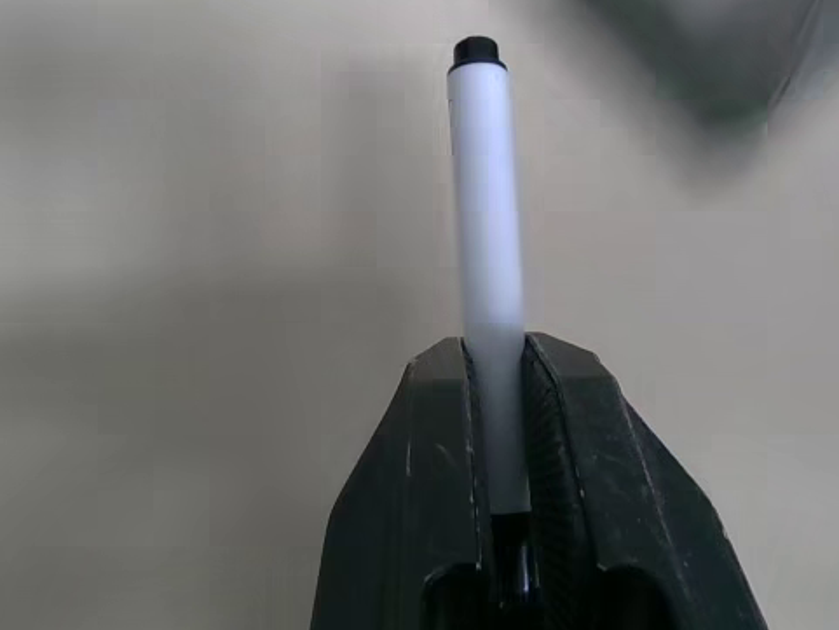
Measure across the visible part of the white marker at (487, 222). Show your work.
True size: about 6.4 cm
Edge pixels: (476, 37), (506, 512)
Size in pixels = sqrt((506 - 476)^2 + (512 - 37)^2) = 476 px
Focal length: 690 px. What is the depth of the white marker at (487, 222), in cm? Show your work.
Depth = focal length * true size / size in pixels = 690 * 6.4 / 476 = 9.3 cm
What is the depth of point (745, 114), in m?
0.151
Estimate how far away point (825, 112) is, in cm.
15.5
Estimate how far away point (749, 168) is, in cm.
14.8
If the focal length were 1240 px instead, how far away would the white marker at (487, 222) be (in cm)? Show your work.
Depth = focal length * true size / size in pixels = 1240 * 6.4 / 476 = 16.7 cm
